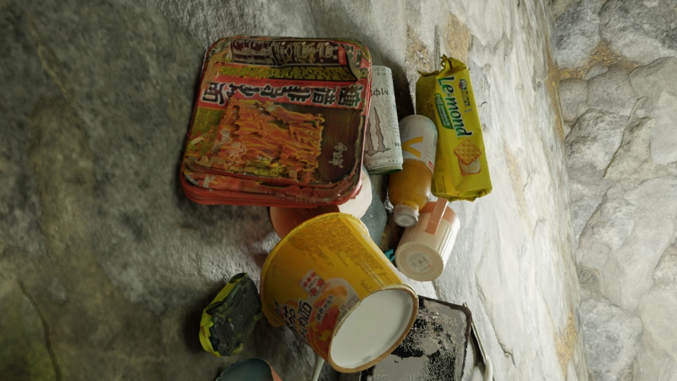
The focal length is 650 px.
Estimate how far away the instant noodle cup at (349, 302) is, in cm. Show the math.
Opposite edges: (288, 233), (383, 359)
Real size ≈ 15.8 cm
Size in pixels = √((383 − 288)² + (359 − 233)²) = 158 px
Distance from the camera = focal length × real size / size in pixels = 650 × 15.8 / 158 = 65.0 cm
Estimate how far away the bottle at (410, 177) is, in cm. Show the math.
Opposite edges: (421, 115), (402, 227)
Real size ≈ 17.6 cm
Size in pixels = √((421 − 402)² + (227 − 115)²) = 114 px
Distance from the camera = focal length × real size / size in pixels = 650 × 17.6 / 114 = 100.4 cm
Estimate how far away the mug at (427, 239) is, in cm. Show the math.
Opposite edges: (445, 200), (409, 278)
Real size ≈ 13.3 cm
Size in pixels = √((445 − 409)² + (278 − 200)²) = 86 px
Distance from the camera = focal length × real size / size in pixels = 650 × 13.3 / 86 = 100.5 cm
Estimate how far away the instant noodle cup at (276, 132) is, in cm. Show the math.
Opposite edges: (191, 121), (367, 121)
Real size ≈ 16.8 cm
Size in pixels = 367 − 191 = 176 px
Distance from the camera = focal length × real size / size in pixels = 650 × 16.8 / 176 = 62.0 cm
